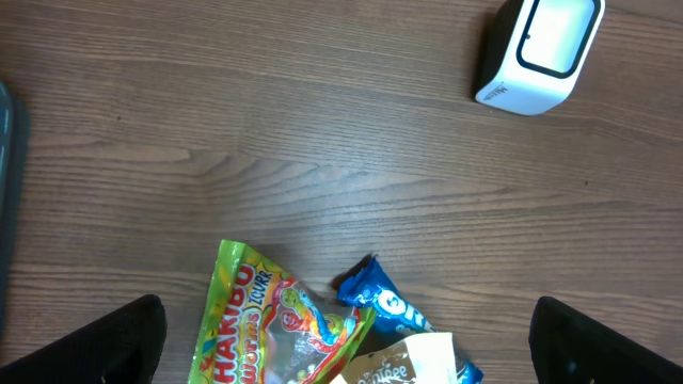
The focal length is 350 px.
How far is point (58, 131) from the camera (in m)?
0.332
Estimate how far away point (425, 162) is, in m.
0.400
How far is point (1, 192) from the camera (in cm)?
30.9
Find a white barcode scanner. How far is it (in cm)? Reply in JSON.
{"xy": [544, 30], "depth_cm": 34.9}
